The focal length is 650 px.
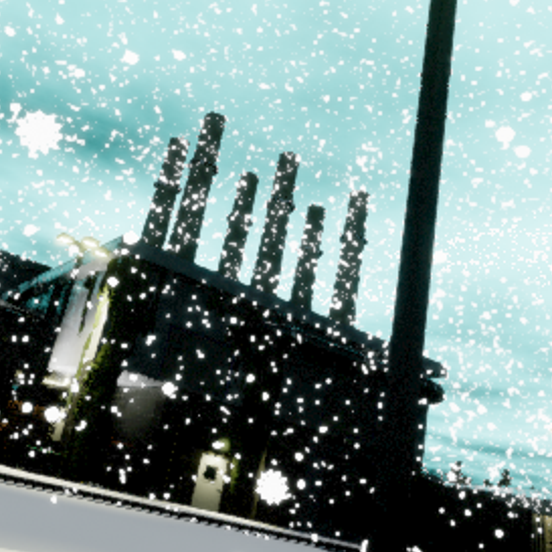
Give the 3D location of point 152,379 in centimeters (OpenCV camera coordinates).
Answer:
(-581, 469, 3006)

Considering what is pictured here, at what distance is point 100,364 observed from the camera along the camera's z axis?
28.4 meters

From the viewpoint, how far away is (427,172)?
5379 millimetres

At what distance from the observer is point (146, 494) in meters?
29.1

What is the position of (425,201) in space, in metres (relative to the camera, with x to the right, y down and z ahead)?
(1.18, -0.62, 5.31)

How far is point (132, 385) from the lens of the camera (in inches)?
1344

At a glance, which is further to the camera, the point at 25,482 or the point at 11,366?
the point at 11,366

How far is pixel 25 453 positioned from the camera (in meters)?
26.6

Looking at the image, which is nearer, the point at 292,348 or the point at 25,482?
the point at 25,482

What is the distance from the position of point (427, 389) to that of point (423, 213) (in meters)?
34.9

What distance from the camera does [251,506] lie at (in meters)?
32.6

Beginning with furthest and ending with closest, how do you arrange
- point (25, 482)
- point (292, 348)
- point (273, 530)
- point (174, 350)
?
point (292, 348)
point (174, 350)
point (273, 530)
point (25, 482)

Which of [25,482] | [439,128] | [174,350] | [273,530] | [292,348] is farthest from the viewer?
[292,348]

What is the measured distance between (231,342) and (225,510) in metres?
7.84

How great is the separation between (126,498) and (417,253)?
856 inches

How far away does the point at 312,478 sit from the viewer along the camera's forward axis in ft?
117

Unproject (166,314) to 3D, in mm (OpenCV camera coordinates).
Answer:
(-5407, 1802, 31356)

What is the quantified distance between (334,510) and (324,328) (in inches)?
398

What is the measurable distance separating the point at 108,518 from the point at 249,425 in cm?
1556

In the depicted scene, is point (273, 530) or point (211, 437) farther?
point (211, 437)

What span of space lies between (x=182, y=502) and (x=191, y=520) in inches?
277

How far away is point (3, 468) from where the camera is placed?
81.8 ft

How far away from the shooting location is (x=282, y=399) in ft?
112
